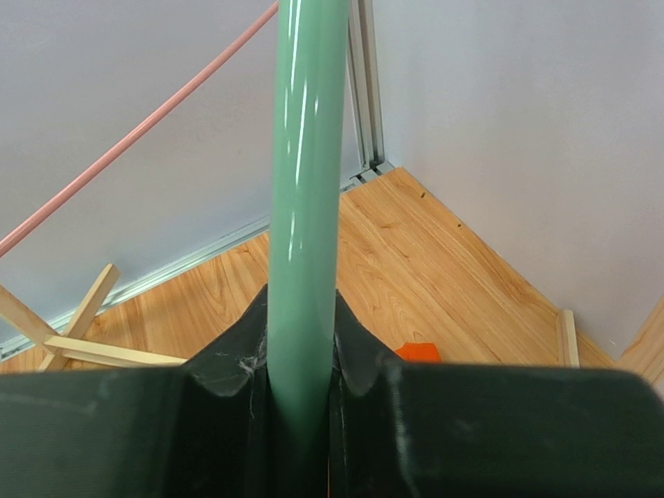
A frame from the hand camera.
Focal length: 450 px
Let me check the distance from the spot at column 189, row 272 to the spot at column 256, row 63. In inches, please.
11.9 in.
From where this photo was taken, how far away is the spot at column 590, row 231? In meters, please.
0.417 m.
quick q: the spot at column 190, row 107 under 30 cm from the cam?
No.
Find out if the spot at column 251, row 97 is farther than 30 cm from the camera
Yes.
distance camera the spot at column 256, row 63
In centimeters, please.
57.3 cm.
